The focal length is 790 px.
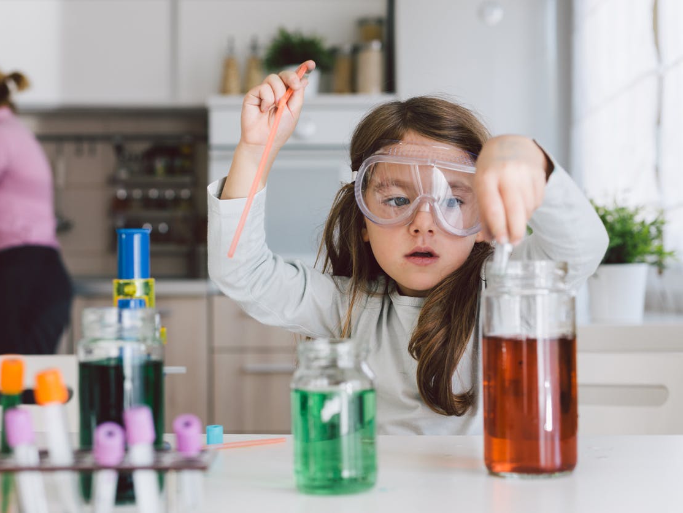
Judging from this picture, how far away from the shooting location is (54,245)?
269 centimetres

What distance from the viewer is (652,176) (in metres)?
2.38

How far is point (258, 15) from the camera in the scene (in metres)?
3.28

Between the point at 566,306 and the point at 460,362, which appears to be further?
the point at 460,362

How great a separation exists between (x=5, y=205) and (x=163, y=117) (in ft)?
3.74

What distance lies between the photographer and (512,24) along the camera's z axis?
314 cm

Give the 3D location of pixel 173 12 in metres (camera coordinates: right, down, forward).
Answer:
(-0.69, -1.01, 3.25)

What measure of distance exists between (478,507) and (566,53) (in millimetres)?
2922

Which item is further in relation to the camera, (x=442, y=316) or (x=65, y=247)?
(x=65, y=247)

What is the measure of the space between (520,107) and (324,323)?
7.14 feet

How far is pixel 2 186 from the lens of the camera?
259 cm

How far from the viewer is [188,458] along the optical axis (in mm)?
458

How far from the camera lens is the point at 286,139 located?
39.4 inches

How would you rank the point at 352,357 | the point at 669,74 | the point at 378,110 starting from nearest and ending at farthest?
1. the point at 352,357
2. the point at 378,110
3. the point at 669,74

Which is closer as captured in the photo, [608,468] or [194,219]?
[608,468]

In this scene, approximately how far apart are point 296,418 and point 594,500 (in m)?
0.22

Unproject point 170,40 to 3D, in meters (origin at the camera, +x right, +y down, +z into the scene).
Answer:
(-0.71, -0.90, 3.26)

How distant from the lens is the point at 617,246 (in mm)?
1959

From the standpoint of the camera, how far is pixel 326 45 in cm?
332

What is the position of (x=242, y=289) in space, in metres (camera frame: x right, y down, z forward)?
(-0.14, 0.04, 1.07)

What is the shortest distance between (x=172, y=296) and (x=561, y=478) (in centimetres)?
249

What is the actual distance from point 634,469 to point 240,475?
1.04 ft

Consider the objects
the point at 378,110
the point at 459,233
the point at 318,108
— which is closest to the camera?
the point at 459,233
